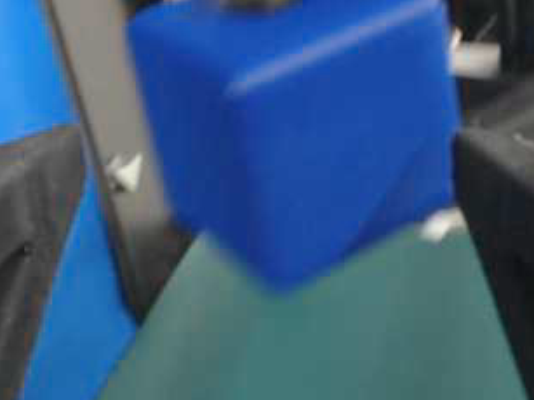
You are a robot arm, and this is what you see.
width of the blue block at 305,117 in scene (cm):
5.0
